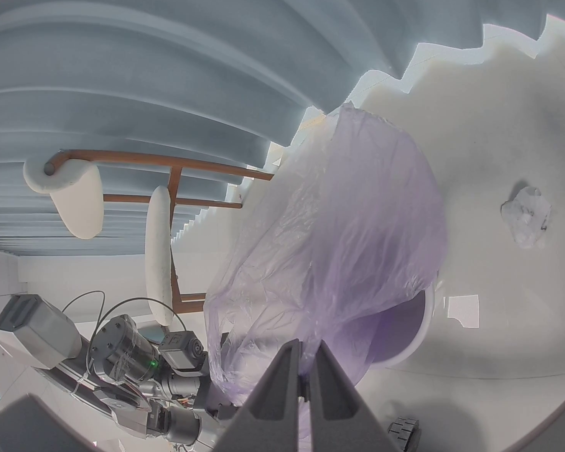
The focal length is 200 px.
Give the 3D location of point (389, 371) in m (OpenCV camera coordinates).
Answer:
(0.276, 0.386, 0.398)

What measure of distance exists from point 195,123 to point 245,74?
0.23 m

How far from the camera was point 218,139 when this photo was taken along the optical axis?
26.26 inches

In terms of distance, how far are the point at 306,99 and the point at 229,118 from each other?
221 millimetres

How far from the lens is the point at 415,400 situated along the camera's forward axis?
324 mm

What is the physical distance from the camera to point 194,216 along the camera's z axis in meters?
1.57

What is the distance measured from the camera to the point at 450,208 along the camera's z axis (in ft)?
1.10

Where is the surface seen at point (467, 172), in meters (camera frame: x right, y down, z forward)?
(0.384, -0.123, 0.307)

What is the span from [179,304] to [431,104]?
2.565ft

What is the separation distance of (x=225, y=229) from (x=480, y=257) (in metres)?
1.12

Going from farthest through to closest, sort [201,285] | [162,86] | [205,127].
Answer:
1. [201,285]
2. [205,127]
3. [162,86]

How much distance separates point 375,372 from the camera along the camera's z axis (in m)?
0.43

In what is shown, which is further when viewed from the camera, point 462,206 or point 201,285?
point 201,285

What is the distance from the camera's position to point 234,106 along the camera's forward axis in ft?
1.72

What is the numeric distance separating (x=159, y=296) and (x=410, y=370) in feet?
2.06

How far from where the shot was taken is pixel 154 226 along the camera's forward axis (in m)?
0.44

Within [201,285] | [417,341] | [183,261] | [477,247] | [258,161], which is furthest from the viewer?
[183,261]

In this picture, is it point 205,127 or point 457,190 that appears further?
point 205,127

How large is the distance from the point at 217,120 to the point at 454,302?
751mm

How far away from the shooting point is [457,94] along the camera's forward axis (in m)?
0.31

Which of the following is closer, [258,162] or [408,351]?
[408,351]

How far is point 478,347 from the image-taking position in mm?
248

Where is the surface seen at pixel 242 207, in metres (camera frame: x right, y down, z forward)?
(-0.202, -0.095, 0.997)
